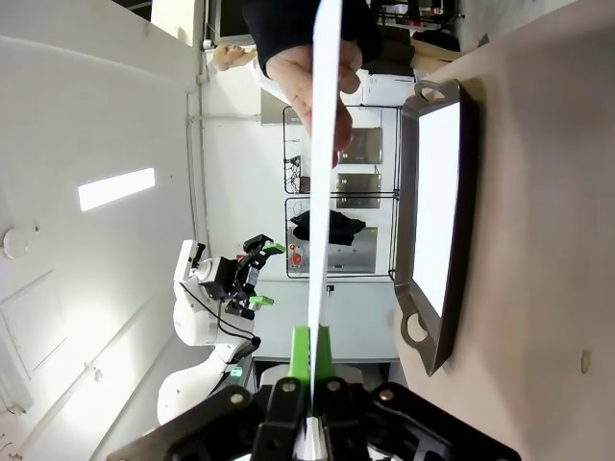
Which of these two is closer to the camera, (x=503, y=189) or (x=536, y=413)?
(x=536, y=413)

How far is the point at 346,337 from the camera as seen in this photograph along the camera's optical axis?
4840mm

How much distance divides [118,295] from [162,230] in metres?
1.032

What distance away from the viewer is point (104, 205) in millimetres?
2314

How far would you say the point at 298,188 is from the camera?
14.300 feet

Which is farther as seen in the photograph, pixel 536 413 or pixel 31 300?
pixel 31 300

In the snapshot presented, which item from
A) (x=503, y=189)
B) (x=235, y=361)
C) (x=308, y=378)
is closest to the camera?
(x=308, y=378)

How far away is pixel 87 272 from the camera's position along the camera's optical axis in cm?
211.4

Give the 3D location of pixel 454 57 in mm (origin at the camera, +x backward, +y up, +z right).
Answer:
(-1827, 1155, 900)

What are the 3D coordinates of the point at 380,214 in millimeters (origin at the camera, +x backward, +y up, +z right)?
(-4363, 345, 891)

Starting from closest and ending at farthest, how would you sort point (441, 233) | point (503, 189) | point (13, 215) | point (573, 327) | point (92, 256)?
1. point (573, 327)
2. point (503, 189)
3. point (441, 233)
4. point (13, 215)
5. point (92, 256)

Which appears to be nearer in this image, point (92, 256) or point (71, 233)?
point (71, 233)

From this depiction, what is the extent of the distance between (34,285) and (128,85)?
73.09 inches

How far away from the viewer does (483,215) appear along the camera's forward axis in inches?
13.76

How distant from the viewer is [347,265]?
4618mm

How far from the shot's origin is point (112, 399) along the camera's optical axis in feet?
7.214

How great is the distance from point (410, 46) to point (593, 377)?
2020 mm

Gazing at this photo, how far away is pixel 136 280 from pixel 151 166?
110.8 centimetres

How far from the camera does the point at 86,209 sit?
207.9 cm

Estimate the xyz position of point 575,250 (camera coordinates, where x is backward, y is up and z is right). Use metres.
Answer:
(-0.192, -0.006, 0.184)

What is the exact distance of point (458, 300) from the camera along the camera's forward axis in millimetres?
404

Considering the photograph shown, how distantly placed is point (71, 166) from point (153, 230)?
1.327 metres

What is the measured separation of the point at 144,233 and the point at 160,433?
129.08 inches
